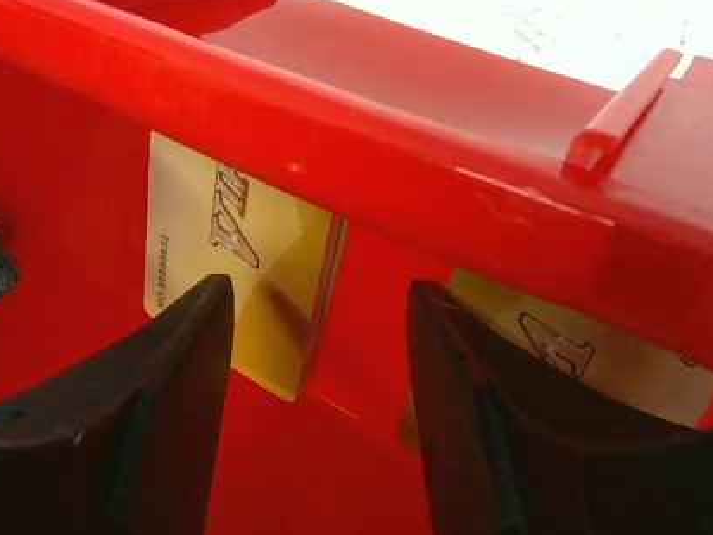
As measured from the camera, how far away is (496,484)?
0.253 ft

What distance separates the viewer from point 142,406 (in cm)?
8.1

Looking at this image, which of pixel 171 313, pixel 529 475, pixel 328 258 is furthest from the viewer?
pixel 328 258

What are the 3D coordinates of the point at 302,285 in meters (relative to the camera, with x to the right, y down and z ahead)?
(-0.013, 0.004, 0.162)

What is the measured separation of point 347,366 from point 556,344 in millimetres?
63

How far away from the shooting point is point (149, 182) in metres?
0.163

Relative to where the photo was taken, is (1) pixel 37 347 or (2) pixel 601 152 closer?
(2) pixel 601 152

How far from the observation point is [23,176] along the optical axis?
0.441ft

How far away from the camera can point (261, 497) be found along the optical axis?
0.539 feet

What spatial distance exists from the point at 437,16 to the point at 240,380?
142mm

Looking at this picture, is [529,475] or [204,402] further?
[204,402]

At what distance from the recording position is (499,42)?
0.232 meters

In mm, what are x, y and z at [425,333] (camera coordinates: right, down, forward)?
(12, 12, 126)

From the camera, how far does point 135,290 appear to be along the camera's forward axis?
18.1cm

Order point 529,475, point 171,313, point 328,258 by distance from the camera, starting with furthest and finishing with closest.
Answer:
point 328,258
point 171,313
point 529,475

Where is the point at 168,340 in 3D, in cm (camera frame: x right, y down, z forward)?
(-2.9, 1.1, 10.4)

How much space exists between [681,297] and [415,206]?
0.027 meters

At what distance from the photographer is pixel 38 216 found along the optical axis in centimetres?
14.3

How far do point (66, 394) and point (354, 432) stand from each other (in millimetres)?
106

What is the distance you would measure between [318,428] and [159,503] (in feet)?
0.306

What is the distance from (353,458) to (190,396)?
0.257 ft

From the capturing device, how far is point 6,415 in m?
0.074

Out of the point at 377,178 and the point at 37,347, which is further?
the point at 37,347
